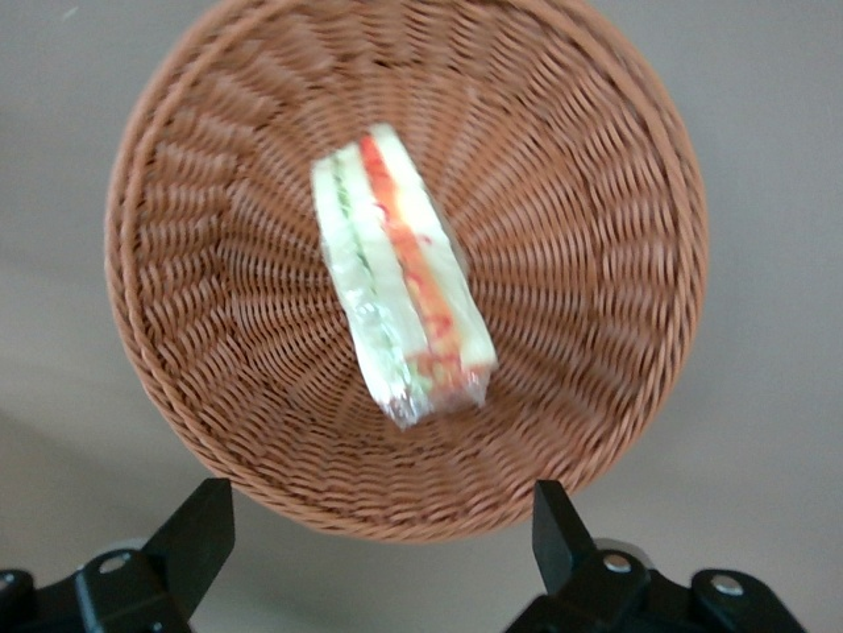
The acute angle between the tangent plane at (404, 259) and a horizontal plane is 36°.
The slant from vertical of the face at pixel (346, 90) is 71°.
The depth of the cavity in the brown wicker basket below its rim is 5.0 centimeters.
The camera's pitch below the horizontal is 75°.
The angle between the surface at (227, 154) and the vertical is 39°.
